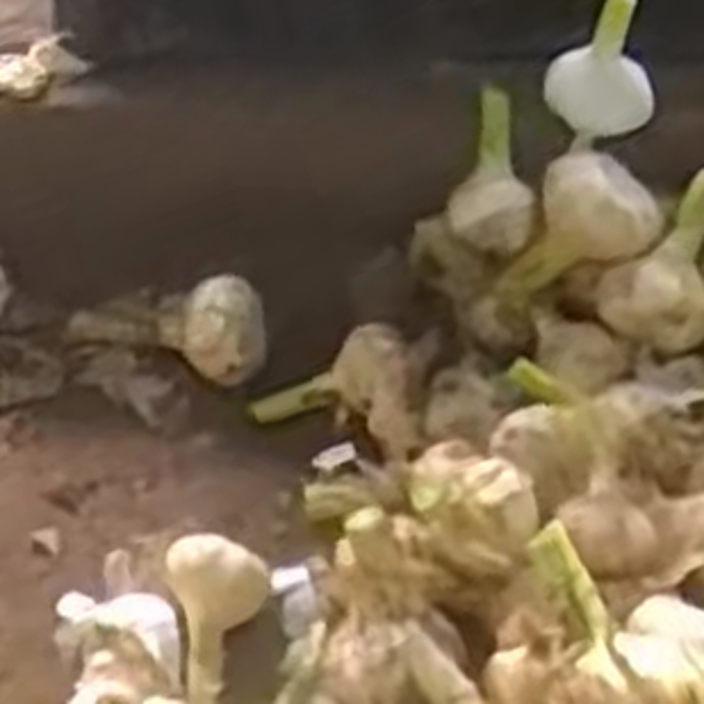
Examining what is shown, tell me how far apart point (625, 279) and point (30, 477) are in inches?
12.33

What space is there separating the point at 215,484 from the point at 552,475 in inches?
6.79

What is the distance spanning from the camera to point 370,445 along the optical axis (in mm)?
859

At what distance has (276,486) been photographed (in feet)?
2.774

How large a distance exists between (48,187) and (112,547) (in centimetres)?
24.3

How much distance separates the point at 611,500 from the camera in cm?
77.0

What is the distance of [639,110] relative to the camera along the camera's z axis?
2.784 feet

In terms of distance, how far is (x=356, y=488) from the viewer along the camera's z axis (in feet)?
2.684

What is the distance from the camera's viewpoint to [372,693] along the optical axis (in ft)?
2.430

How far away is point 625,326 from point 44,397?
0.985 feet

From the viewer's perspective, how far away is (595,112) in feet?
2.774

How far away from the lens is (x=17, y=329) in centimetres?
87.4

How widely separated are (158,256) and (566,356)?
261 millimetres

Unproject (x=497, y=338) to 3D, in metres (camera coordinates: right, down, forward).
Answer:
(0.077, -0.008, 0.891)

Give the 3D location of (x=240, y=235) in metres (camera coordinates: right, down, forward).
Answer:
(-0.065, -0.068, 0.958)

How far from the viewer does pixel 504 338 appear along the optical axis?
0.889 metres

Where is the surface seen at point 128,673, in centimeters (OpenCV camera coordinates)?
(-10.1, 14.4, 75.6)

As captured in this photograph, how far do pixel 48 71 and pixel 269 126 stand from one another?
125mm
